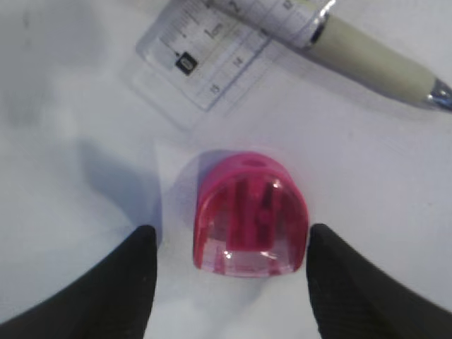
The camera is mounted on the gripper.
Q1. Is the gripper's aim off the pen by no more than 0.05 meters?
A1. no

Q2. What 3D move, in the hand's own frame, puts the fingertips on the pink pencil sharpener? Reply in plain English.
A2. The fingertips need to go 0.005 meters to the right, 0.015 meters up and 0.008 meters back.

